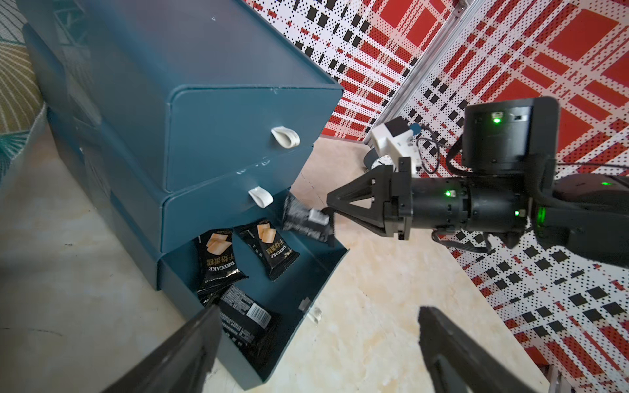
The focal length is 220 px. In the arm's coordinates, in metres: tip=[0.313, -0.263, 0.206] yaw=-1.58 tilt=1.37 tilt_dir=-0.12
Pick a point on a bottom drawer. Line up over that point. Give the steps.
Bottom drawer: pixel (280, 295)
Where the gripper would land: below the image
Error right in the image ≈ 0.045 m
Error up in the image ≈ 0.104 m
Image right, in the arm's axes = (cos(yaw), sin(yaw)) = (cos(-1.58), sin(-1.58)) = (-0.009, -1.000)
Image up, in the arm's axes = (-sin(yaw), cos(yaw)) = (1.000, -0.009)
Move = error right × image right + error up × image up = 0.045 × (-0.009, -1.000) + 0.104 × (1.000, -0.009) = (0.104, -0.046) m
Target = tip + move = (0.313, -0.263) + (0.104, -0.046) = (0.417, -0.309) m
Distance to move = √(0.104² + (-0.046)²) = 0.114 m
Lined up already (within 0.02 m)? 0.114 ≥ 0.02, so no
